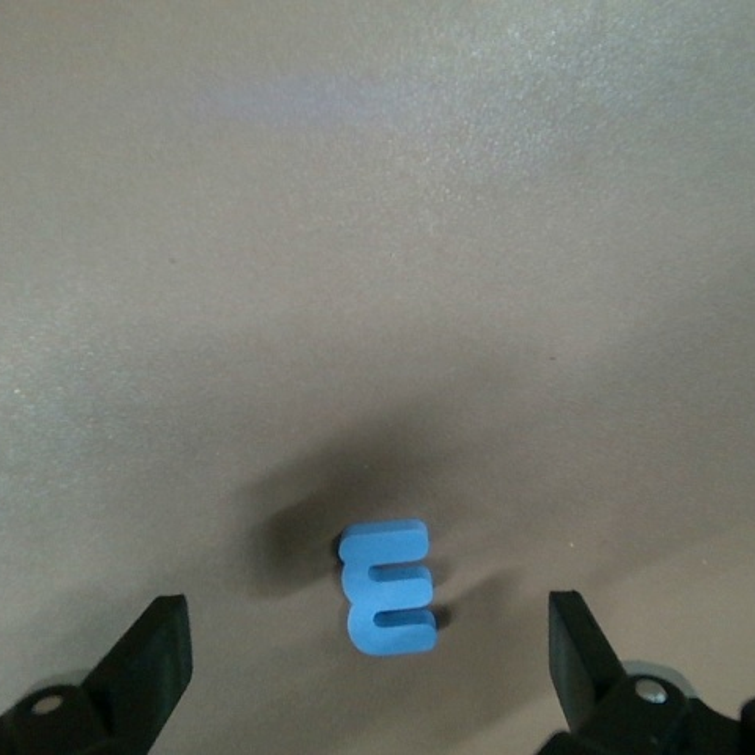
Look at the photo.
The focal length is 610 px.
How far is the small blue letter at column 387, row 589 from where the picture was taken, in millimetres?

163

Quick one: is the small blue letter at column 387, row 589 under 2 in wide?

Yes.

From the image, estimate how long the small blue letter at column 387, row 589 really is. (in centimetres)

3.7

